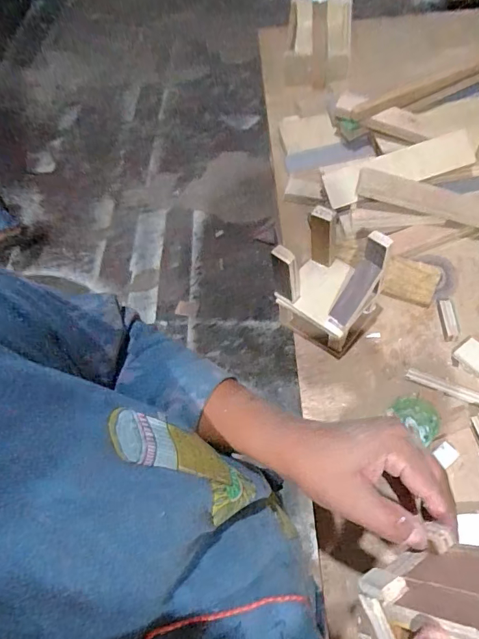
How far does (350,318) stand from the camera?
0.49 meters

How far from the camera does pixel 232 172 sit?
1981 millimetres

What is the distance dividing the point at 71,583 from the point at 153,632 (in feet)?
0.21

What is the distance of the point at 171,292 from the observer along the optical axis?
1673 mm

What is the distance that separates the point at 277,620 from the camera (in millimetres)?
251

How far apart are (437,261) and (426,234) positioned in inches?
1.74

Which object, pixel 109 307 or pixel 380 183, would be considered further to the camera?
pixel 380 183

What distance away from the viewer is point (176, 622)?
0.733ft

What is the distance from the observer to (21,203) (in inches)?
77.72

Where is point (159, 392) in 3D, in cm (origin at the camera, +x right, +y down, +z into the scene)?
(-5.8, 6.1, 34.1)

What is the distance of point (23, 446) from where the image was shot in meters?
0.21

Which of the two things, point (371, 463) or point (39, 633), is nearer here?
point (39, 633)

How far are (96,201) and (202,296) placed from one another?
2.194ft

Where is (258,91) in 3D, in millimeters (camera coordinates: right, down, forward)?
(117, -970, 2009)

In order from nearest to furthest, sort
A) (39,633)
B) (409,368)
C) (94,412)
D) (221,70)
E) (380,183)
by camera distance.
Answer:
(39,633), (94,412), (409,368), (380,183), (221,70)

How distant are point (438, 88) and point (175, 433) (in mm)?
730

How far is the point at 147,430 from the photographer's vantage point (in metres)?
0.27

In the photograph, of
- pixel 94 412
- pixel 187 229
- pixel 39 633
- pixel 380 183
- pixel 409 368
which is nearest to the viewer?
pixel 39 633

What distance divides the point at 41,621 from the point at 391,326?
0.50 metres

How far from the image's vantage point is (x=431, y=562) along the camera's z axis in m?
0.23

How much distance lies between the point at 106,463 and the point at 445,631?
194 millimetres

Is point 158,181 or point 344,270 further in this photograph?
point 158,181

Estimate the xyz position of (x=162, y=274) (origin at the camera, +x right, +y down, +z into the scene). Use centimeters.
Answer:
(-26.8, -15.1, 172.1)
